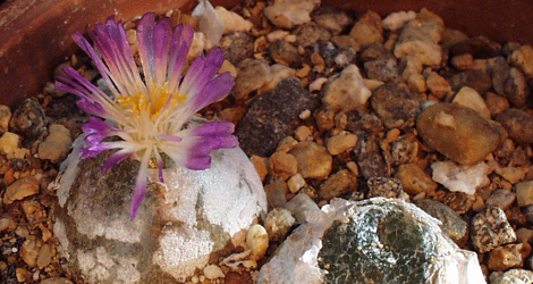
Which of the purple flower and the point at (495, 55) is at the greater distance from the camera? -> The point at (495, 55)
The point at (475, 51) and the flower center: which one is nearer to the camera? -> The flower center
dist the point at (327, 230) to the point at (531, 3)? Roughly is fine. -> Around 5 cm
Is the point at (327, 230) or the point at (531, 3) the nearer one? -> The point at (327, 230)
